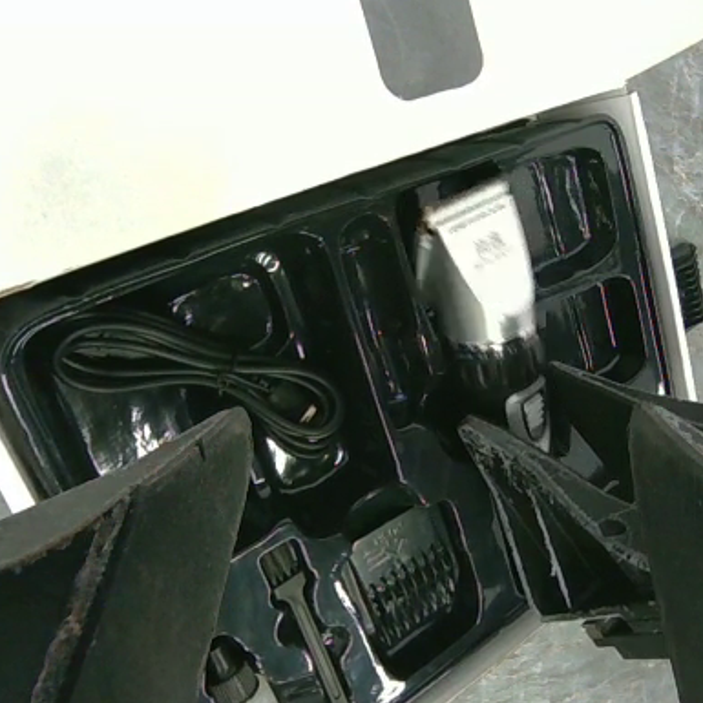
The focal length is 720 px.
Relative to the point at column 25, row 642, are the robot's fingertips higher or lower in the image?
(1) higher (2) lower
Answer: 1
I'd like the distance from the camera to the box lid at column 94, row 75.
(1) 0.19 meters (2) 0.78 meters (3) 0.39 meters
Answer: 1
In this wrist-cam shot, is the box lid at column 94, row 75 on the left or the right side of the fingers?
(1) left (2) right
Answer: 1
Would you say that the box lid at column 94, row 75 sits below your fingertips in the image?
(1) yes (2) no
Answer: 2
